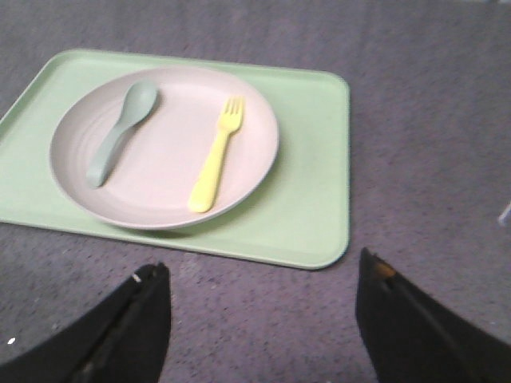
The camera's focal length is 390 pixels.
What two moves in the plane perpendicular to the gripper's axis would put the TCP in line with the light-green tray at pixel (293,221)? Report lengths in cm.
Right: 3.3 cm and down: 9.0 cm.
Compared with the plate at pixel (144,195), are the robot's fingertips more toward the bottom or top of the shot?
Bottom.
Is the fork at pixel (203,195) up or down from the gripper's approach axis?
Down.
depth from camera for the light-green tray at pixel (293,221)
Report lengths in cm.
36.3 cm.
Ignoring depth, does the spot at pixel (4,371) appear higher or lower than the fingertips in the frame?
Lower.
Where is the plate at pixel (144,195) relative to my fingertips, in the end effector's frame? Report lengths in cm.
Left: 11.0 cm, down: 7.5 cm and forward: 25.6 cm.
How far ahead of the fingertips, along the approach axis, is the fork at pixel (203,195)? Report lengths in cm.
24.5 cm.
